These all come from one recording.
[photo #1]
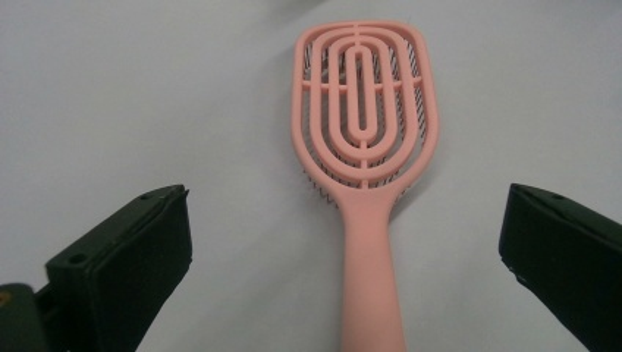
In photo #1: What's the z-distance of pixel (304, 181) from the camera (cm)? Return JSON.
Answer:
{"answer_cm": 18.1}
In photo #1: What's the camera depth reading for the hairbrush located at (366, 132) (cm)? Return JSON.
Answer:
{"answer_cm": 15.8}
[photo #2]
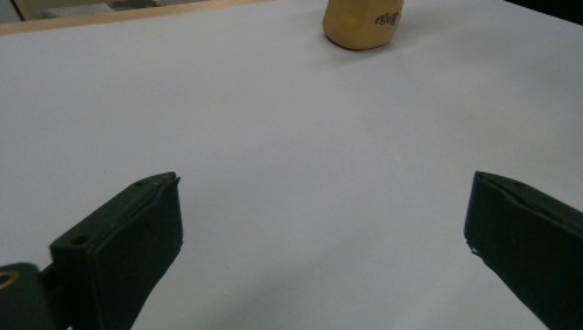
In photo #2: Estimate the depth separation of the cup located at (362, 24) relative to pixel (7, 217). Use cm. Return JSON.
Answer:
{"answer_cm": 15.1}
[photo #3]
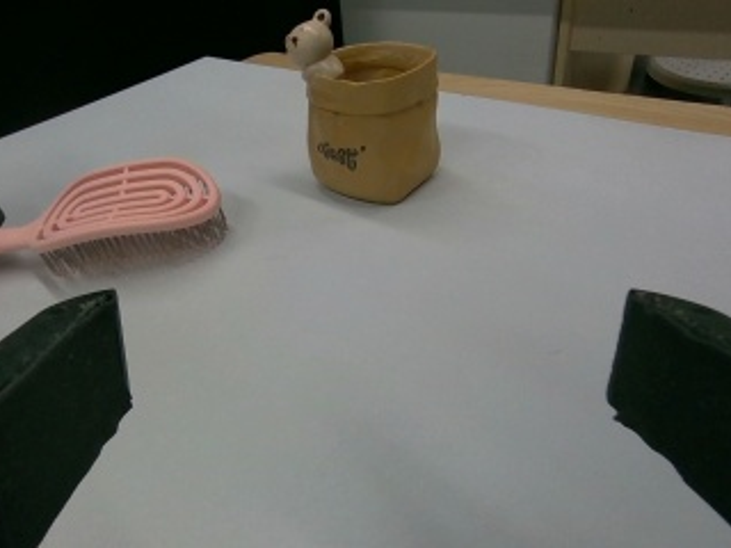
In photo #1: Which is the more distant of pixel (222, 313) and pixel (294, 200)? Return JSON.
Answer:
{"answer": "pixel (294, 200)"}
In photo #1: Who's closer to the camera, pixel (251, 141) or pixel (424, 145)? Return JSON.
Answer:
{"answer": "pixel (424, 145)"}
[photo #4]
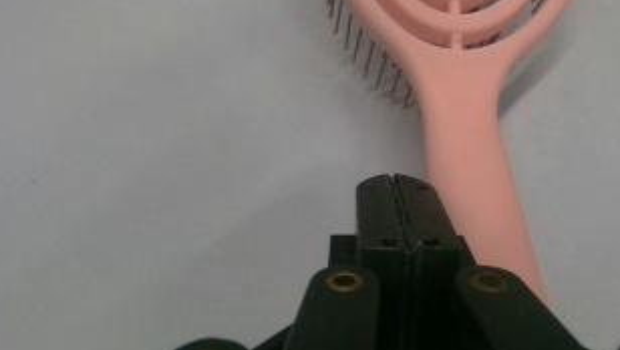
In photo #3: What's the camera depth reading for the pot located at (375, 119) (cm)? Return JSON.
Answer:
{"answer_cm": 27.5}
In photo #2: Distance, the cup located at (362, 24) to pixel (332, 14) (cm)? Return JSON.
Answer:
{"answer_cm": 3.7}
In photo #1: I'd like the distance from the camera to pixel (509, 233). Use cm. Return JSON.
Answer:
{"answer_cm": 8.6}
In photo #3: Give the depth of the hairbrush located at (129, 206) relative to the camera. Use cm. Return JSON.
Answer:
{"answer_cm": 28.6}
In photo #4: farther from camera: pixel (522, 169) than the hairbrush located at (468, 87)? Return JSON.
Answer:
{"answer": true}
